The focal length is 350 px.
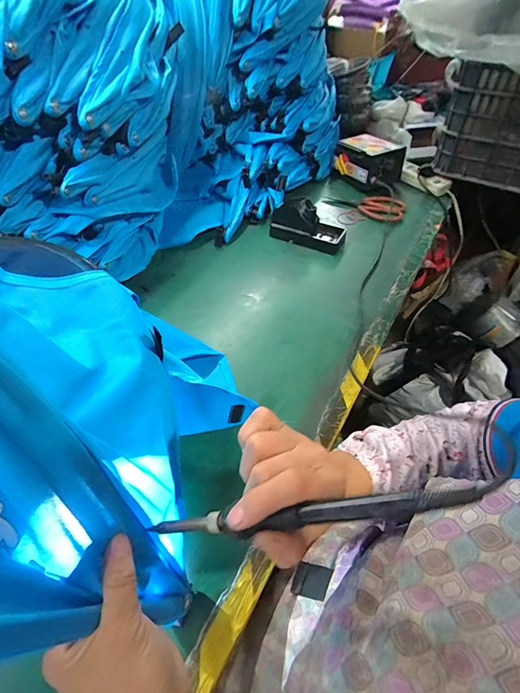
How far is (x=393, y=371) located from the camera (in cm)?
103.0

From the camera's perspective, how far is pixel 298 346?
22.70 inches

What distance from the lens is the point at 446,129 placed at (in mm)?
702

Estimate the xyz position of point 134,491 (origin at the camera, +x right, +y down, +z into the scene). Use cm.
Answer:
(-9.9, 11.4, 27.9)

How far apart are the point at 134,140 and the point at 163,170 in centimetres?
11.3

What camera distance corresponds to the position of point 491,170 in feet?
2.23

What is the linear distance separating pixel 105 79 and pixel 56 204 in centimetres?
17.8

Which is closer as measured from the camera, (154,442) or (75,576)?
(75,576)

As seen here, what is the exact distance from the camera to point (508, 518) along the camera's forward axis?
0.22 meters

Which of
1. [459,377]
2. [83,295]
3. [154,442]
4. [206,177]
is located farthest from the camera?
[459,377]

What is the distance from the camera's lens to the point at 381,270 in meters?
0.68

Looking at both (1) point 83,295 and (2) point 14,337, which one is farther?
(1) point 83,295

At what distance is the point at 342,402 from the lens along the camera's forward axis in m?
0.50

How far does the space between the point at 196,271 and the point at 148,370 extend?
1.292ft

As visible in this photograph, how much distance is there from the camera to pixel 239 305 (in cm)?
64.1

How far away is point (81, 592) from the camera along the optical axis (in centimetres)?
23.2

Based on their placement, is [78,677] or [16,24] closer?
[78,677]

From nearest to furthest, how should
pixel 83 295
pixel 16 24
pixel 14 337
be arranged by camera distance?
1. pixel 14 337
2. pixel 83 295
3. pixel 16 24

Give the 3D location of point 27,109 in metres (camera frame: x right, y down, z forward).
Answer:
(-0.287, -0.292, 0.438)

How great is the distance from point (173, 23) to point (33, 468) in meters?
0.73

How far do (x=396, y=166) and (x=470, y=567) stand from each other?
77.5 centimetres

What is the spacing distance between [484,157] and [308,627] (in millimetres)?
806

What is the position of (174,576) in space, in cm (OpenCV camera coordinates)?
(-7.6, 20.4, 31.5)
